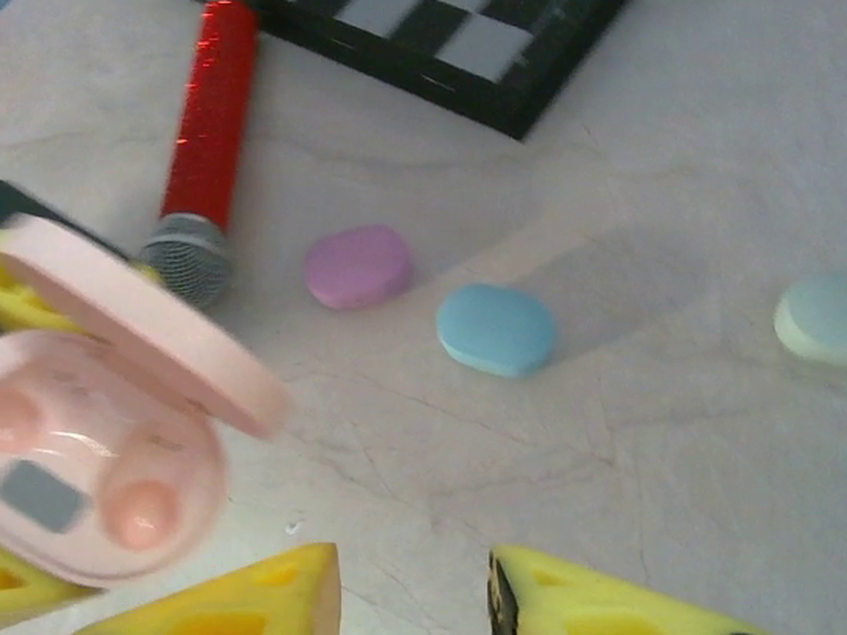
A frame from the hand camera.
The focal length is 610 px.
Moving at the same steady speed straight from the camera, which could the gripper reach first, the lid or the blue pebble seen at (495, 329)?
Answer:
the lid
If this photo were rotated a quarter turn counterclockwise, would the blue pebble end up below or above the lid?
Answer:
above
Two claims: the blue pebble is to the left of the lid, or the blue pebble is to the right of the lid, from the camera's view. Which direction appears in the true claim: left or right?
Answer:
right
